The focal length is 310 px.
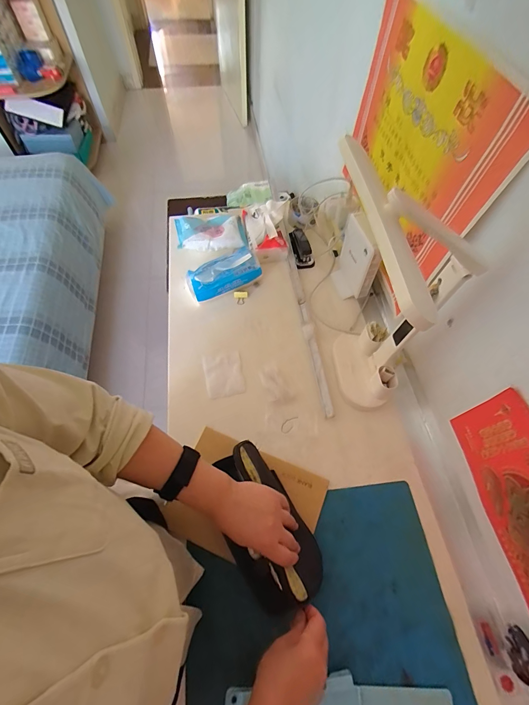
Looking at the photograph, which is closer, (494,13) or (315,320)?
(494,13)

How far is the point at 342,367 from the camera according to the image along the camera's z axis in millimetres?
647

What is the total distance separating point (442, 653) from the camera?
44.8 centimetres

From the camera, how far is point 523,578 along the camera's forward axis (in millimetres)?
423

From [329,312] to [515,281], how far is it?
37.1 cm

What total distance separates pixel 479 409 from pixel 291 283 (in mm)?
452

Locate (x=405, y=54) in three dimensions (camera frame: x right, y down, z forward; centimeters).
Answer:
(24.4, -51.6, 54.5)

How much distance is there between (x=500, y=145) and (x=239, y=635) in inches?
28.92

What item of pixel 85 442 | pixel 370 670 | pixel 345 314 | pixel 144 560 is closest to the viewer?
pixel 144 560

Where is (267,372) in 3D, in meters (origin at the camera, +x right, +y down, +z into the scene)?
(0.007, 0.040, 0.641)

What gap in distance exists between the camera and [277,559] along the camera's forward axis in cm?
40.4

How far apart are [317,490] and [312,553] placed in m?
0.097

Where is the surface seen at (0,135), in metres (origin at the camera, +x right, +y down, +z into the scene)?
(-1.383, -1.137, 1.652)

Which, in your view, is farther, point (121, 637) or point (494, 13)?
point (494, 13)

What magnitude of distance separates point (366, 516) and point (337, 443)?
12.5 centimetres

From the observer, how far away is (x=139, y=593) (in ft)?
0.816

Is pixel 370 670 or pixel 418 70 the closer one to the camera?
pixel 370 670

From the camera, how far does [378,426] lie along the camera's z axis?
1.999 ft

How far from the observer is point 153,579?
27.1 centimetres

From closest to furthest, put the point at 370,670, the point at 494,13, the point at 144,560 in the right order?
1. the point at 144,560
2. the point at 494,13
3. the point at 370,670

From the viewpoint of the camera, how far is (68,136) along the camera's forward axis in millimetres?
1813

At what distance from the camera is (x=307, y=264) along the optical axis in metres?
0.793

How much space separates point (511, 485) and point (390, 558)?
215 mm
